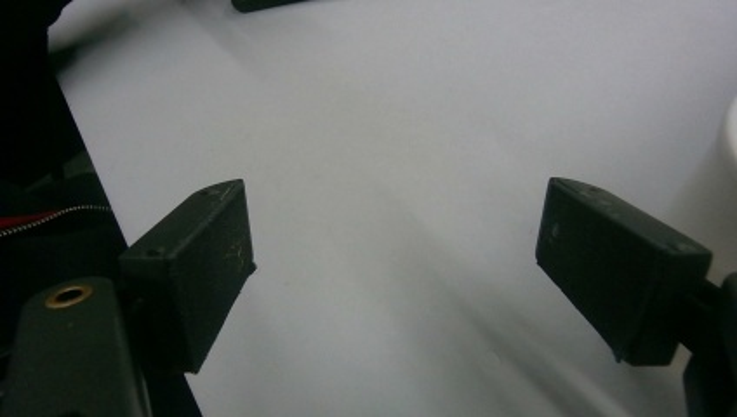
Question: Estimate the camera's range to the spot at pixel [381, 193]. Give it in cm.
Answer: 19.0 centimeters

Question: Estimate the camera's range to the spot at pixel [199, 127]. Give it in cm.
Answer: 25.3 centimeters

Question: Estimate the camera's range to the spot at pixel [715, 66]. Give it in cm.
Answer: 18.6 centimeters

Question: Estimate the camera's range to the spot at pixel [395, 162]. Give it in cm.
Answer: 19.9 centimeters

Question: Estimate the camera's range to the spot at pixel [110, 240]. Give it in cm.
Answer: 22.9 centimeters

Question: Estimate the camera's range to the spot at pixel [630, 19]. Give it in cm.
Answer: 21.8 centimeters

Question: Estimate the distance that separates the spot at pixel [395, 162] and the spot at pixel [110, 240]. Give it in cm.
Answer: 18.0 centimeters

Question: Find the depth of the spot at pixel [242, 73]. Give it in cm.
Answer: 27.5 centimeters

